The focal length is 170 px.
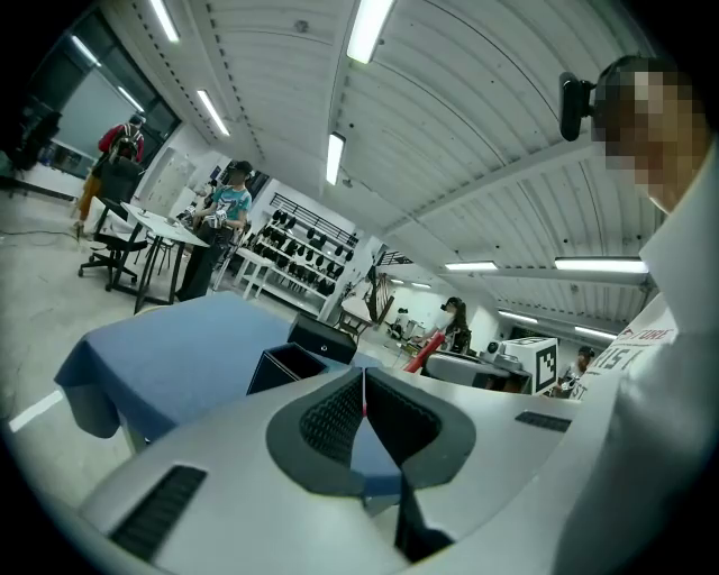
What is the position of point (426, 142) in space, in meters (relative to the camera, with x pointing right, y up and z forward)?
(0.747, 1.639, 1.519)

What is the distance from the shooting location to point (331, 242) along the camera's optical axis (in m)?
3.598

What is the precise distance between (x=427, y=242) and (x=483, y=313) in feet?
8.713

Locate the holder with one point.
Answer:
(287, 366)

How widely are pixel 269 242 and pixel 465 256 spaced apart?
13.991ft

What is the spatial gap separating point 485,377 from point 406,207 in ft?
11.122

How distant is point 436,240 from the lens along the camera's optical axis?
3.476 m

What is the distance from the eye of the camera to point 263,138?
2516 mm

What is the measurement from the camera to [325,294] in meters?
3.723

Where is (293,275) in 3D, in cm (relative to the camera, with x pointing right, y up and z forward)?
(-139.8, 20.8, 340.8)

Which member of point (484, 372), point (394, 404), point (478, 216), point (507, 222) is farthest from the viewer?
point (478, 216)

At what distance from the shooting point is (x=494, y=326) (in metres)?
4.055

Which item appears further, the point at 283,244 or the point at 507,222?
the point at 283,244

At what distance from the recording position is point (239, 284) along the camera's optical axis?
292.0 centimetres

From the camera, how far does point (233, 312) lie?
505 mm

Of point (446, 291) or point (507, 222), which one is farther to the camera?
point (446, 291)

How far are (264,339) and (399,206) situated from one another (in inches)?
131.66

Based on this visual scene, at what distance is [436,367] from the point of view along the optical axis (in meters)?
0.165
